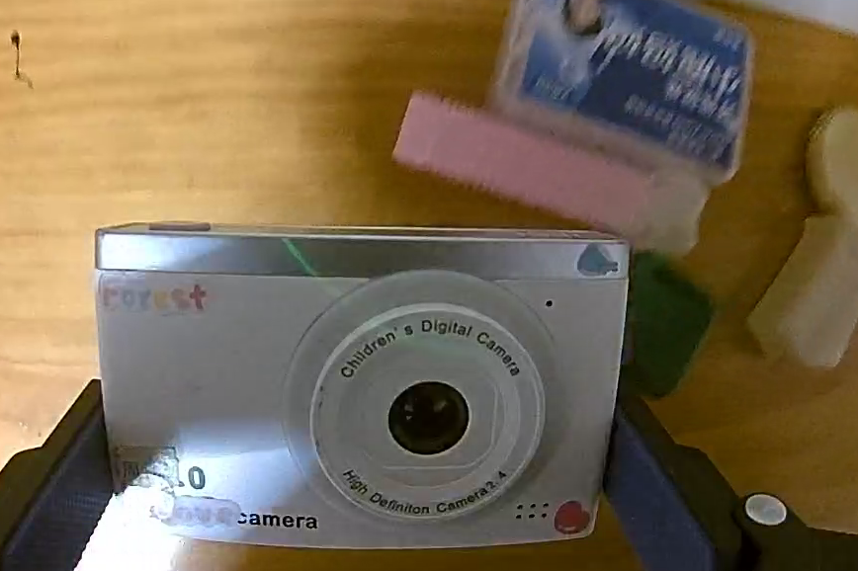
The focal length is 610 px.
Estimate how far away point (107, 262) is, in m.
0.091
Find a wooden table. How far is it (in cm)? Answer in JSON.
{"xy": [55, 53], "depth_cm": 20.9}
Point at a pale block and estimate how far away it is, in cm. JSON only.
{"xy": [812, 295], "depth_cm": 18.0}
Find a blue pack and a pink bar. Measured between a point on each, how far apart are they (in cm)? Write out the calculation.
Blue pack: pixel (629, 68), depth ≈ 17.5 cm
Pink bar: pixel (520, 157), depth ≈ 18.4 cm
Gap in the image plane ≈ 4.6 cm
Depth gap = 18.4 - 17.5 = 0.9 cm
Distance = √(gap in the image plane² + depth gap²) = √(4.6² + 0.9²) = 4.7 cm
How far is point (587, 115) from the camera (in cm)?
17.5
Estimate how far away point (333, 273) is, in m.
0.089
